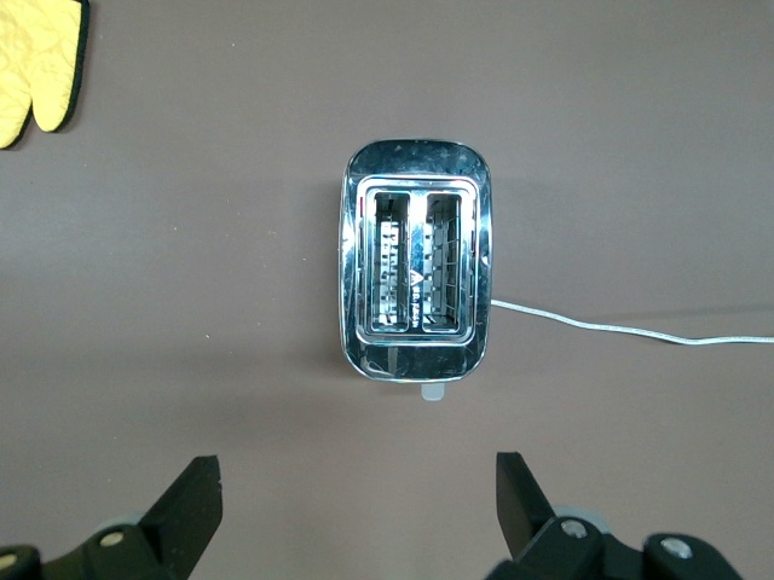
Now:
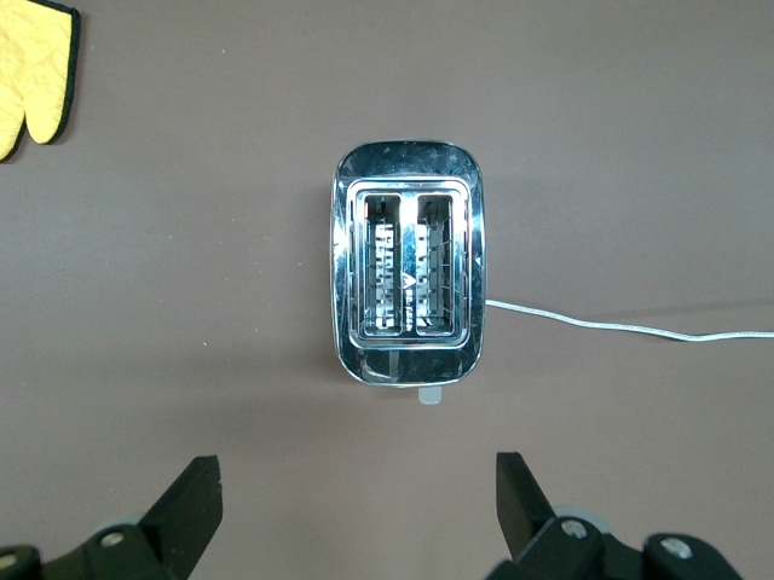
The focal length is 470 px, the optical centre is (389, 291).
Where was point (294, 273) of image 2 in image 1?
[298, 268]
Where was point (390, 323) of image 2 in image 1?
[393, 319]
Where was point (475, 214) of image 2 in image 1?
[483, 214]
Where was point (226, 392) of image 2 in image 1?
[228, 385]
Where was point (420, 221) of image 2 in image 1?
[427, 220]
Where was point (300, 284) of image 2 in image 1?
[304, 279]
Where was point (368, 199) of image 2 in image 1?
[377, 197]
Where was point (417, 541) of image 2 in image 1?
[414, 537]
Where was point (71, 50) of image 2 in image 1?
[80, 38]
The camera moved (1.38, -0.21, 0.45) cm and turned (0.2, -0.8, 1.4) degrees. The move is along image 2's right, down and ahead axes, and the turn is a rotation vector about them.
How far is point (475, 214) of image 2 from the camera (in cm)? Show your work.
Same point in image 1: (483, 214)
Lens distortion: small
Corrected for the turn = (483, 214) rotated by (-0.2, 0.8, -1.4) degrees = (488, 213)
Parallax in x = 488 − 475 = 13 px
Pixels from centre = 488 − 389 = 99 px
Depth = (focal length × move right − pixels from centre × move ahead) ÷ parallax = (470 × 1.38 − 99 × 0.45) ÷ 13 = (648.6 − 44.55) ÷ 13 = 604.05 ÷ 13 = 46.5 cm
